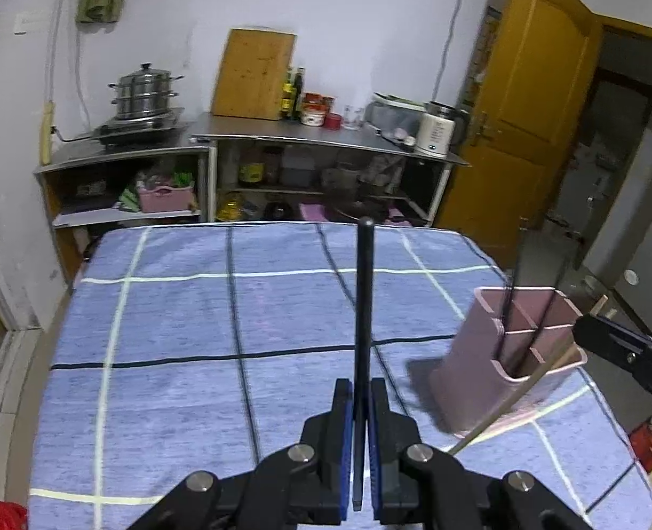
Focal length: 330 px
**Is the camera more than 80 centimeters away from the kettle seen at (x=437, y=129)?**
yes

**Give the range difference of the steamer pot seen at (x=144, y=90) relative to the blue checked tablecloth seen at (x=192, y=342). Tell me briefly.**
63.3 centimeters more distance.

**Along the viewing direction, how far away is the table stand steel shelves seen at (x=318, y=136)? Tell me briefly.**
Roughly 124.6 centimeters from the viewpoint.

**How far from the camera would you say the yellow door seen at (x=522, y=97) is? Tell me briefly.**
130.8 centimeters from the camera.

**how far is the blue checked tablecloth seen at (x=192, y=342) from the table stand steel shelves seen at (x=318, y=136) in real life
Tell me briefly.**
108.1 centimeters

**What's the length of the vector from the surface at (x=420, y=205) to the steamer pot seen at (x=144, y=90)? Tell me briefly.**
Around 140.7 centimeters.

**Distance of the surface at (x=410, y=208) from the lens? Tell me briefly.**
Somewhere near 170.1 centimeters.

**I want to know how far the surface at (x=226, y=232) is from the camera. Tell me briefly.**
55.9 centimeters, roughly.

